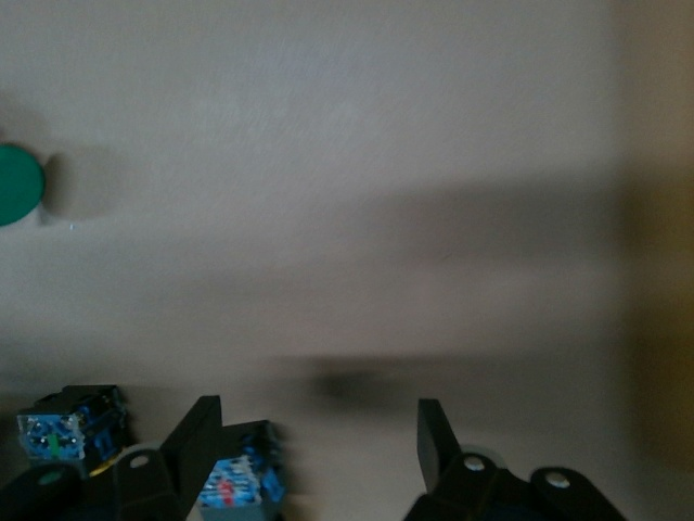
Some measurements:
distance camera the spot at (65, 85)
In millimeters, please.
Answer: 188 mm
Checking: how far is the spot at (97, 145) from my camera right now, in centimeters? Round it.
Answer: 19 cm
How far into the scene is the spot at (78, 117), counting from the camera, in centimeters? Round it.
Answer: 19 cm
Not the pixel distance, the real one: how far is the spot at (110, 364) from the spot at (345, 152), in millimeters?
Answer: 166 mm
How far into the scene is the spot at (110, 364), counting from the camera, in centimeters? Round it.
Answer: 22 cm
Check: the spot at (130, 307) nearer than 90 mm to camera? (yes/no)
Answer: no
